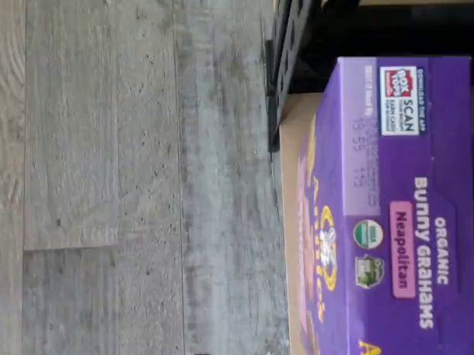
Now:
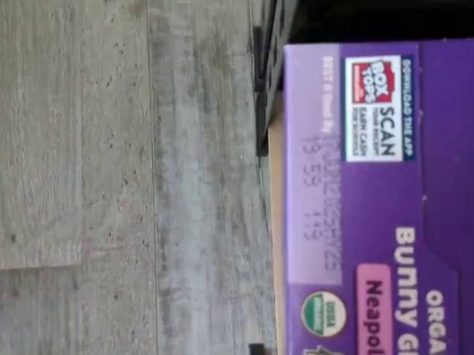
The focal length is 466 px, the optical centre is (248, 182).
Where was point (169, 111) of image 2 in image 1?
[192, 113]
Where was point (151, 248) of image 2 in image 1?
[178, 231]
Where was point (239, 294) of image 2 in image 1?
[254, 270]
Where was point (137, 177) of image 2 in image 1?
[165, 170]
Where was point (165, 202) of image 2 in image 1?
[189, 191]
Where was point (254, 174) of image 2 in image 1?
[266, 167]
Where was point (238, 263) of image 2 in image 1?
[252, 244]
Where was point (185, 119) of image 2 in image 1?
[206, 120]
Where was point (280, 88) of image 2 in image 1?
[290, 91]
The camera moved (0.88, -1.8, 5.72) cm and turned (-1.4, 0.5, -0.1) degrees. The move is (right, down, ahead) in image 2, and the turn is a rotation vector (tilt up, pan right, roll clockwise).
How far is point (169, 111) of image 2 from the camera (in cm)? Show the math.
In image 1: (192, 113)
Lens distortion: small
With the camera's turn undone = (192, 113) rotated by (1.4, -0.5, 0.1) degrees = (188, 101)
Shift in x = 188 - 169 = 19 px
Pixels from centre = 188 - 248 = -60 px
Depth = (focal length * move right - pixels from centre * move ahead) / shift = (466 * 0.88 - (-60) * 5.72) / 19 = (410.08 - (-343.2)) / 19 = 753.28 / 19 = 39.6 cm
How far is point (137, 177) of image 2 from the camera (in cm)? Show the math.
In image 1: (165, 170)
Lens distortion: small
With the camera's turn undone = (165, 170) rotated by (1.4, -0.5, 0.1) degrees = (161, 158)
Shift in x = 161 - 137 = 24 px
Pixels from centre = 161 - 248 = -87 px
Depth = (focal length * move right - pixels from centre * move ahead) / shift = (466 * 0.88 - (-87) * 5.72) / 24 = (410.08 - (-497.64)) / 24 = 907.72 / 24 = 37.8 cm
